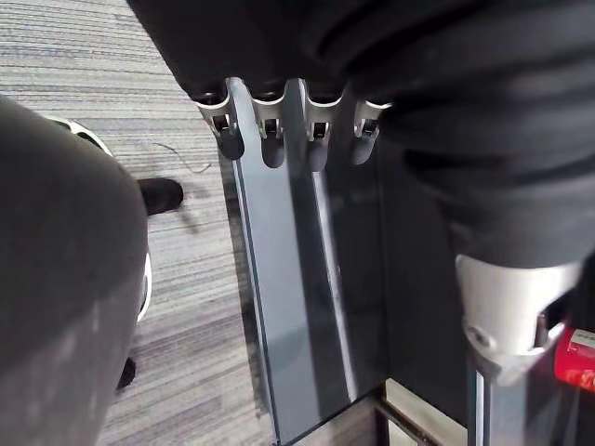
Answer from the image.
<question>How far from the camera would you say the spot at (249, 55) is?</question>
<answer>About 7.5 centimeters</answer>
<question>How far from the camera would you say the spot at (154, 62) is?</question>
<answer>About 56.3 centimeters</answer>
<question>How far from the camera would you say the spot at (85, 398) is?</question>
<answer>About 13.2 centimeters</answer>
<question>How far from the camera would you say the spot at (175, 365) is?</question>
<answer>About 60.6 centimeters</answer>
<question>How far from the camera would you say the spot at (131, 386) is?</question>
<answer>About 57.0 centimeters</answer>
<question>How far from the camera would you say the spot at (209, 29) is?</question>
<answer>About 6.7 centimeters</answer>
